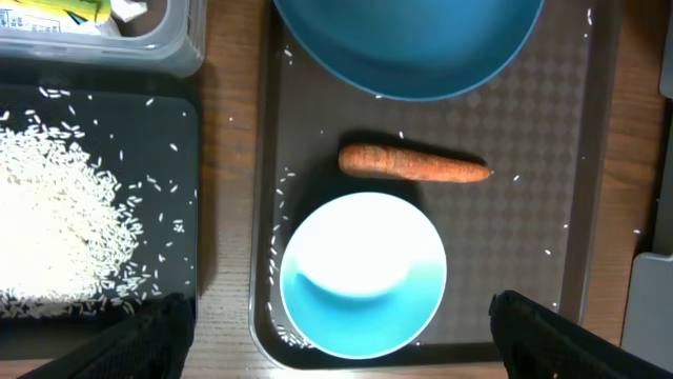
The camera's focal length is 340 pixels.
Relative to the end effector, the bowl at pixel column 363, row 266 falls on the right.
Relative to the end effector, the carrot stick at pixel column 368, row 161 falls on the right.
Relative to the end effector, the black tray at pixel column 529, row 121 falls on the right.
